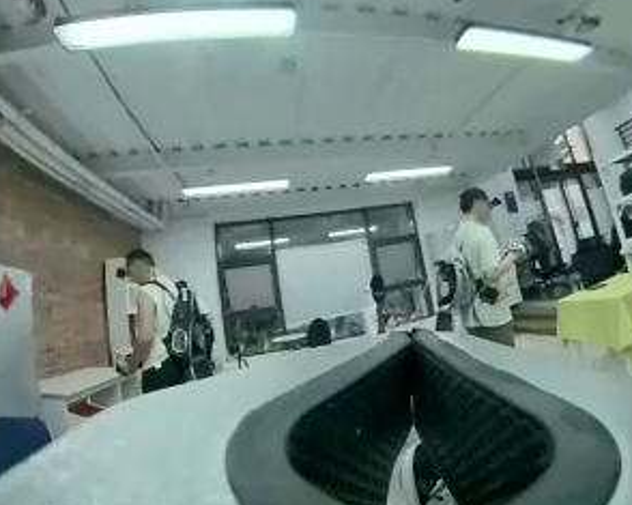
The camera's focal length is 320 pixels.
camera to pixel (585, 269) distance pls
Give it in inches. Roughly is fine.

About 120 inches.

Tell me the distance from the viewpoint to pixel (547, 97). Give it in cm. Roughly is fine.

Somewhere near 280 centimetres.

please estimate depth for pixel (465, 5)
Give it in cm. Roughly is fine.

Pixel (465, 5) sits about 157 centimetres away.

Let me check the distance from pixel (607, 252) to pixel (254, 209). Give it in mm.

I'd say 4971 millimetres.

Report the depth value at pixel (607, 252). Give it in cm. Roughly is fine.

Around 295 centimetres.

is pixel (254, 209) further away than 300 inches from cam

no

